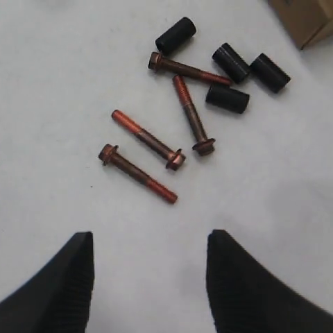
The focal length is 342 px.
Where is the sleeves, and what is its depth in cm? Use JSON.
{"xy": [228, 98], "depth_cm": 29.1}
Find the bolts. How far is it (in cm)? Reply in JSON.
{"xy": [139, 175], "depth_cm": 28.3}
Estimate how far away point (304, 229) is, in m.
0.289
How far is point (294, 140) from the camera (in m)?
0.302
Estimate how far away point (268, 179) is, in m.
0.295
